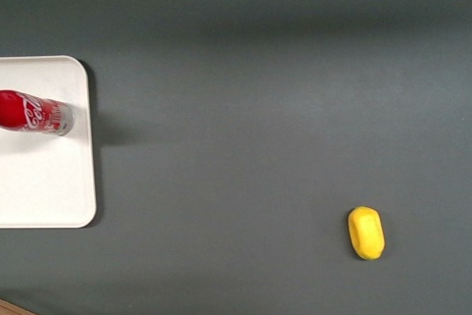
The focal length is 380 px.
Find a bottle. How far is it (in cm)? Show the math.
Pixel: (15, 111)
Opposite edges: (5, 129), (14, 92)
Size in the image = √((14 − 5)² + (129 − 92)²) = 38 px
Actual size ≈ 4.8 cm
Depth = focal length × actual size ÷ size in the image = 380 × 4.8 ÷ 38 = 48.0 cm
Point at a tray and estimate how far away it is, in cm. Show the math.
Pixel: (4, 178)
Opposite edges: (16, 58), (18, 227)
Size in the image = √((18 − 16)² + (227 − 58)²) = 169 px
Actual size ≈ 26.8 cm
Depth = focal length × actual size ÷ size in the image = 380 × 26.8 ÷ 169 = 60.3 cm
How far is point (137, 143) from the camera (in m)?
0.592
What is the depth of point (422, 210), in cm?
58.7
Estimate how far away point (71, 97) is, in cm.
58.7
